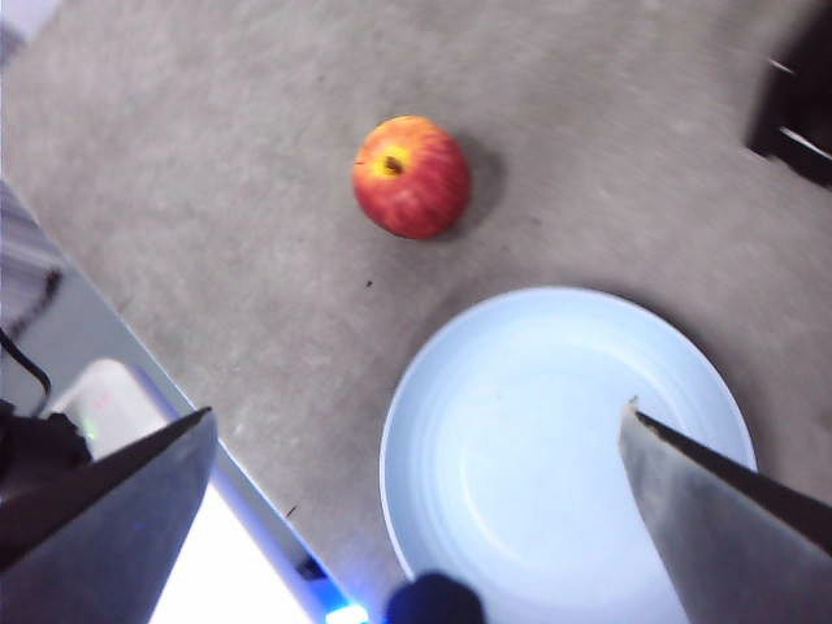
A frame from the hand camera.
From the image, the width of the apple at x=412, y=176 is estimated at 0.07 meters.
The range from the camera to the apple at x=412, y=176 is 0.34 meters.
